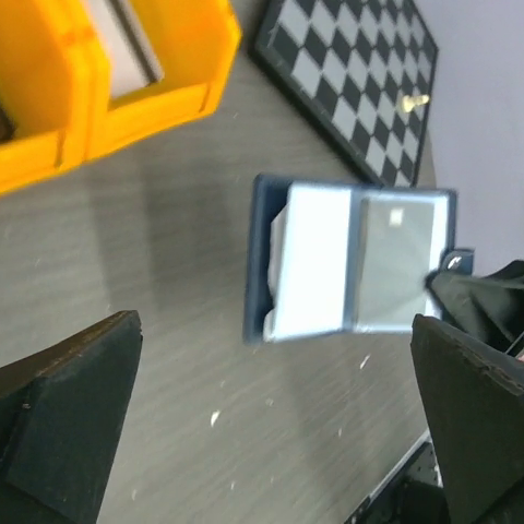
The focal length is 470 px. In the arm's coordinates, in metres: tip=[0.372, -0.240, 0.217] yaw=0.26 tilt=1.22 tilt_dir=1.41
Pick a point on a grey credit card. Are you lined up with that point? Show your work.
Grey credit card: pixel (396, 221)
Going straight down, the gripper lands at: (25, 329)
Gap right in the picture ≈ 0.172 m
Gap up in the picture ≈ 0.073 m
Picture right, in the arm's axes = (cos(yaw), sin(yaw)) = (cos(0.26), sin(0.26)) = (0.966, 0.257)
Picture up, in the arm's axes = (-sin(yaw), cos(yaw)) = (-0.257, 0.966)
Move = gap right × picture right + gap up × picture up = 0.172 × (0.966, 0.257) + 0.073 × (-0.257, 0.966) = (0.147, 0.115) m
Target = tip + move = (0.372, -0.240) + (0.147, 0.115) = (0.519, -0.125) m
Length of the move = √(0.147² + 0.115²) = 0.187 m
Lined up (within 0.02 m)? 0.187 ≥ 0.02, so no
